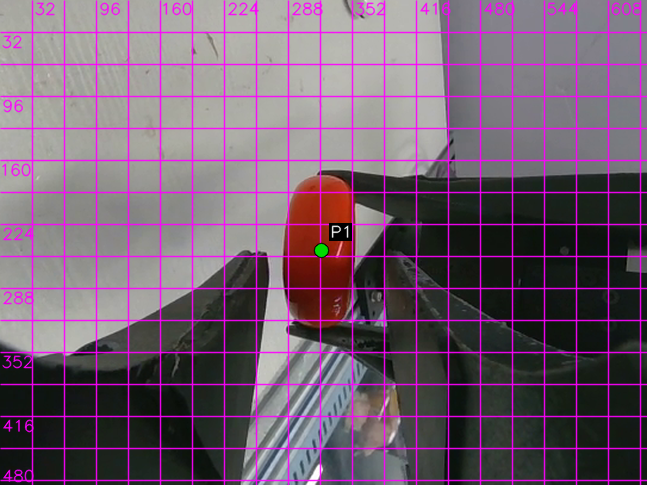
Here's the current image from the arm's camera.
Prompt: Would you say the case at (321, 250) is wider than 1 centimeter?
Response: yes

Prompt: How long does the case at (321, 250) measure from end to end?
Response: 4.8 centimeters

